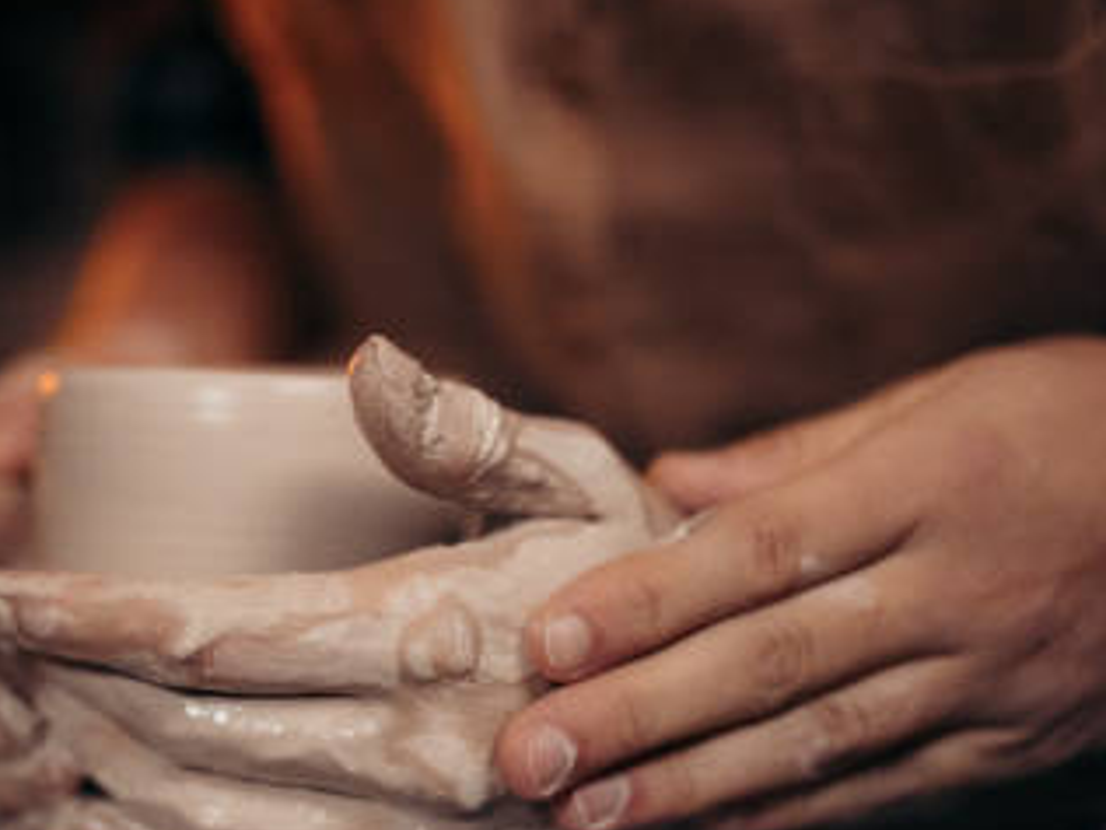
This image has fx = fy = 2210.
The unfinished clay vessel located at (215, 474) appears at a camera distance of 0.461 m.
